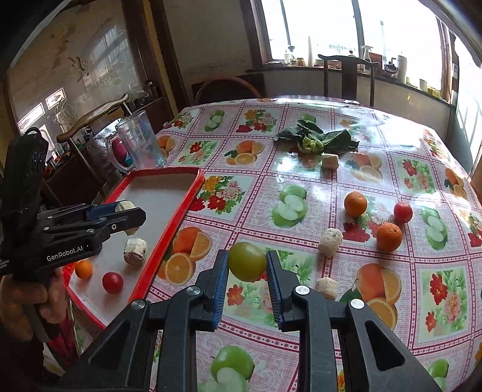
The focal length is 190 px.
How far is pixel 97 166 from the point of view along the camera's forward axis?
0.622m

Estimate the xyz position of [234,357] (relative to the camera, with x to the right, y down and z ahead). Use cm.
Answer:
(-1.1, 14.8, 13.8)

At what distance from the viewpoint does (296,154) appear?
34.9 centimetres

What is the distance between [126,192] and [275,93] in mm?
1520

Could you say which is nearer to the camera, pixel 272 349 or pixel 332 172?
pixel 272 349

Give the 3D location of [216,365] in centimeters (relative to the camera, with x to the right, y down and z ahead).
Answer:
(-2.9, 15.7, 13.3)

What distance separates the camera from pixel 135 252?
214 millimetres

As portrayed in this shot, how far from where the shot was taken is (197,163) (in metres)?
0.394

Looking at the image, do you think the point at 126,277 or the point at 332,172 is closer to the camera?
the point at 126,277

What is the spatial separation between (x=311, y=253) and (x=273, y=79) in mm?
1610

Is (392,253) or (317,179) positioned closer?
(392,253)

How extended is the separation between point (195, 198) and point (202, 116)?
1.036 feet

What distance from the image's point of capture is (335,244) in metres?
0.187

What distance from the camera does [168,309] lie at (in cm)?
6.1

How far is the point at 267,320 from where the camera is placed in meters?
0.162

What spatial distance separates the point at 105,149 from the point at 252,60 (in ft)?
4.581

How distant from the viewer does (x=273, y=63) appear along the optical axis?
1220 millimetres
